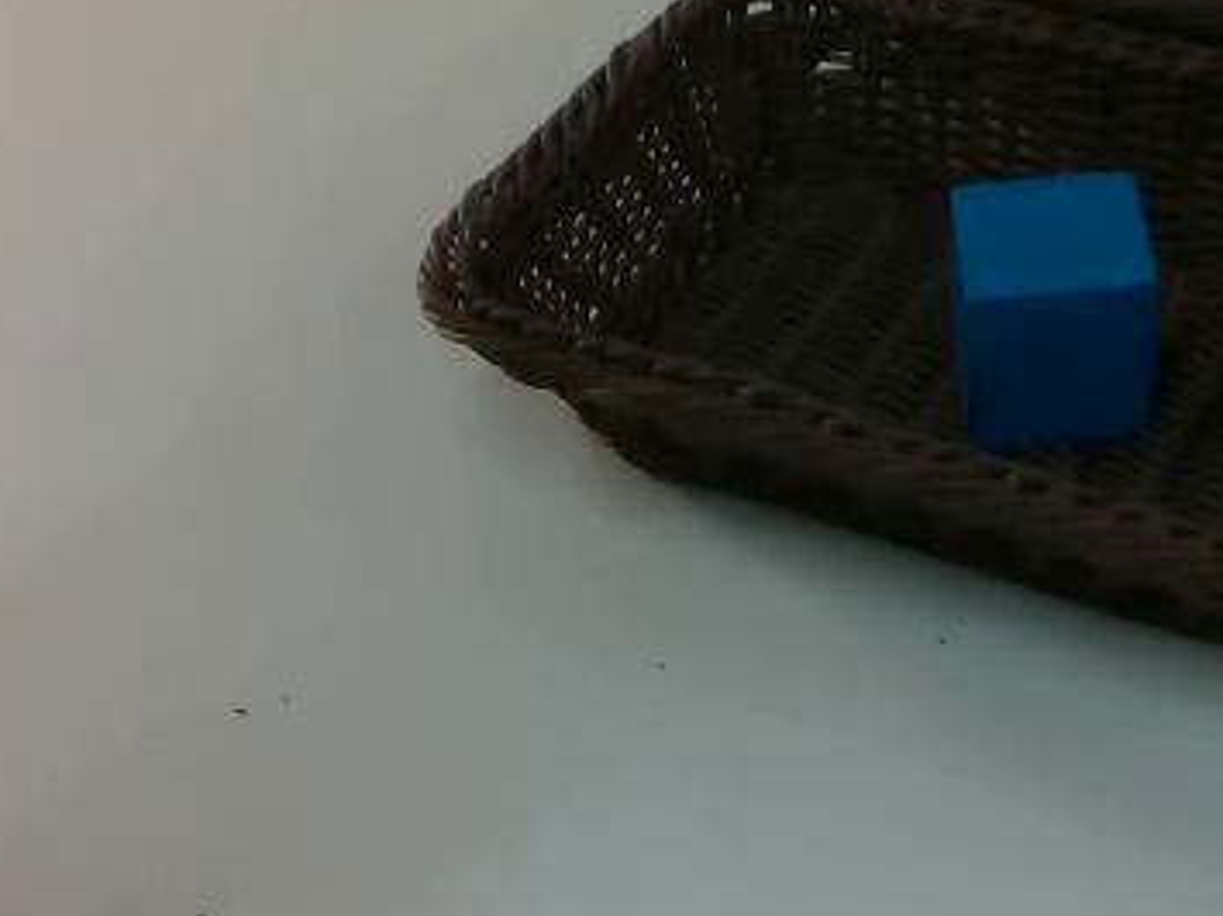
Q1. is the blue cube thinner than 2cm across
A1. no

Q2. distance from camera to the blue cube in cm?
A2. 52.8cm

